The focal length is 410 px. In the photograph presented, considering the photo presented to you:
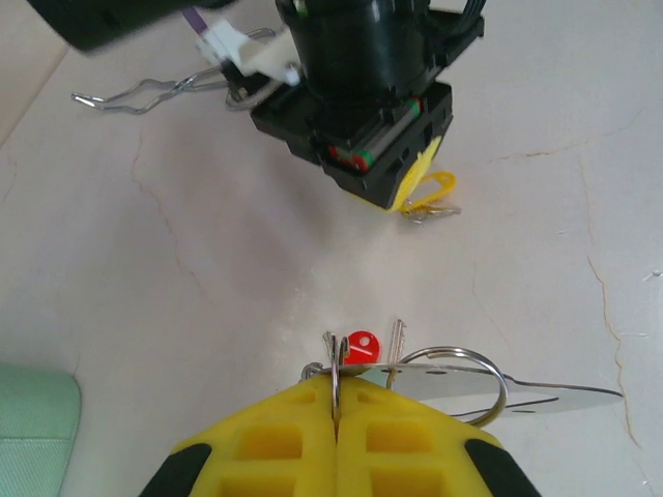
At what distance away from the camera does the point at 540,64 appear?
11.71 inches

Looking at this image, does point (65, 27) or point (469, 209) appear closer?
point (65, 27)

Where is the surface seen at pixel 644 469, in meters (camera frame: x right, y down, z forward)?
(0.141, 0.100, 0.182)

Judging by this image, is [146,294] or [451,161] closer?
[451,161]

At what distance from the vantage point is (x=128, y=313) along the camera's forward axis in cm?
31.5

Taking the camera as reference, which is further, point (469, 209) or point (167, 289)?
point (167, 289)

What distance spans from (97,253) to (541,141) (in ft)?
1.20

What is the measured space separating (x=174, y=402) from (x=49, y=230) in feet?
0.79

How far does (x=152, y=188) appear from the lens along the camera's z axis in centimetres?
37.0

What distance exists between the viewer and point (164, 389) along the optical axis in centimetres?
27.6

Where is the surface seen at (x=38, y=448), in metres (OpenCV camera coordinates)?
(-0.184, 0.126, 0.253)

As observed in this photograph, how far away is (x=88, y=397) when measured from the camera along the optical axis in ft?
0.96

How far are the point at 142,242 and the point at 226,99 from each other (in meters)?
0.16

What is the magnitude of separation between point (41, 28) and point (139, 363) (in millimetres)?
531

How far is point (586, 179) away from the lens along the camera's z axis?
0.25 m

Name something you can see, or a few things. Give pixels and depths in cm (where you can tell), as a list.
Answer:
- red-tagged key (361, 347): 24.0 cm
- keyring (466, 380)

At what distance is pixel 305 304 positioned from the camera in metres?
0.27

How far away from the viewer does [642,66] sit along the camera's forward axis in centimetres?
27.1
